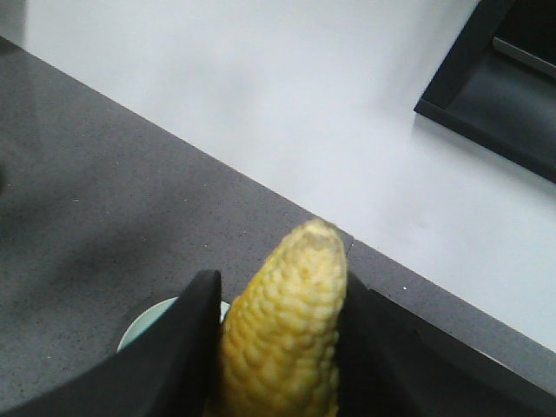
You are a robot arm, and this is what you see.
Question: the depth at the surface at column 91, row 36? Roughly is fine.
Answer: 0.88 m

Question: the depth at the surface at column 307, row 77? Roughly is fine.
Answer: 0.73 m

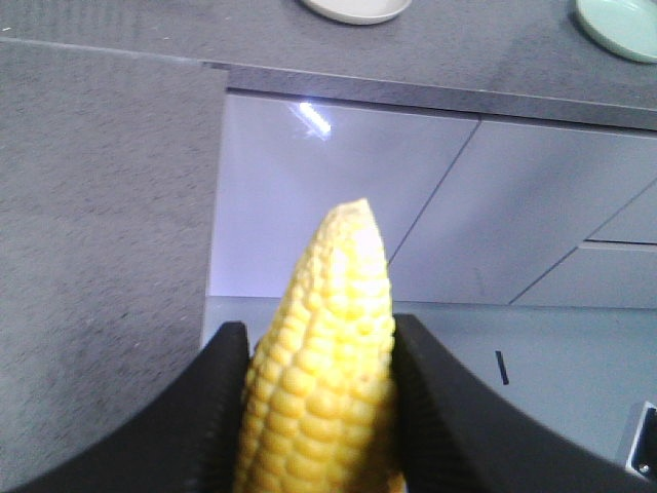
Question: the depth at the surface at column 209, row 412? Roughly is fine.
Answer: 0.08 m

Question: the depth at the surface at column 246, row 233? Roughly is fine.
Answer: 1.03 m

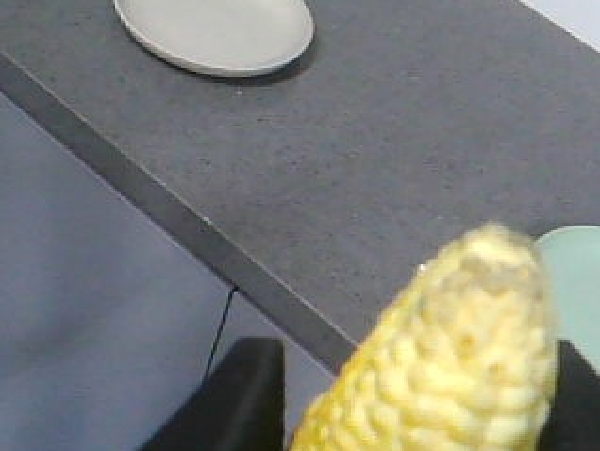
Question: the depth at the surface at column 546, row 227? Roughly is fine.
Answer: 0.87 m

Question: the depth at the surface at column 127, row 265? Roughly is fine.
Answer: 0.90 m

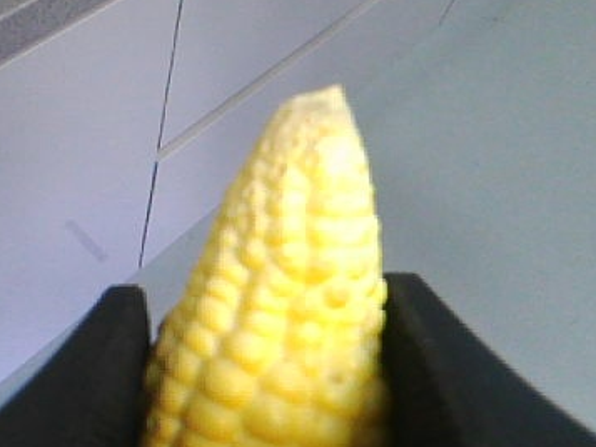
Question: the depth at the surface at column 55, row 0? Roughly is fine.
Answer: 0.58 m

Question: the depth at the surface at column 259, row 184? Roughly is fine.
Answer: 0.11 m

